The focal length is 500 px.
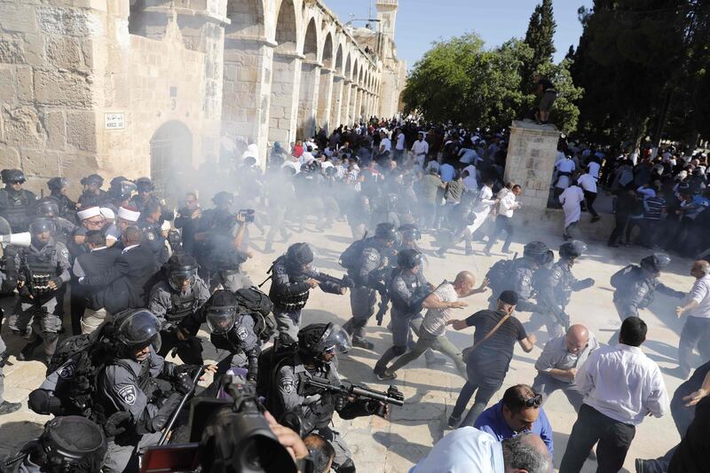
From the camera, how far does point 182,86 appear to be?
903 centimetres

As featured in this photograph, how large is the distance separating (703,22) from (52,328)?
15.9m

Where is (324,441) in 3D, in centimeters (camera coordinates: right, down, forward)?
(-16, 109, 267)

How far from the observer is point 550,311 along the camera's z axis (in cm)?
552

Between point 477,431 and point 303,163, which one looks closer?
point 477,431

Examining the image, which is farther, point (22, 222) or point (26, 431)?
point (22, 222)

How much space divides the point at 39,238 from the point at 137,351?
2.38 m

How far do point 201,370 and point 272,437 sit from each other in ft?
6.85

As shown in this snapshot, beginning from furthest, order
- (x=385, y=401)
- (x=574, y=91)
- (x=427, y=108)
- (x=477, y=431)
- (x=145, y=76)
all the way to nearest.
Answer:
(x=427, y=108)
(x=574, y=91)
(x=145, y=76)
(x=385, y=401)
(x=477, y=431)

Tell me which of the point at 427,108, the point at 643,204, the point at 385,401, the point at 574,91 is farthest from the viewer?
the point at 427,108

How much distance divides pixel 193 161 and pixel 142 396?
776cm

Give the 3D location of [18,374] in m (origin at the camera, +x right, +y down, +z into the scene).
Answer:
(-3.11, 1.27, 4.65)

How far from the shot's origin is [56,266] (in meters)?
4.56

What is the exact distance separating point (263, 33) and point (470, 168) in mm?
5975

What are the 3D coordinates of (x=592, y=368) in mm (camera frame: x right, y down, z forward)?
(1655, 922, 3508)

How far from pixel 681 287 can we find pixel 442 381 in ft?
21.2

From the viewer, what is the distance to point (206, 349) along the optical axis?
5.36m

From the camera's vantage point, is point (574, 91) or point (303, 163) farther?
point (574, 91)

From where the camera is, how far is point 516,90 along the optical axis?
771 inches

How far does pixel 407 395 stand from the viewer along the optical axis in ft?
16.3

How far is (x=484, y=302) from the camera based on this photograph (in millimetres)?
7504

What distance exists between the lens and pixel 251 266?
8000 mm

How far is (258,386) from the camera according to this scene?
125 inches
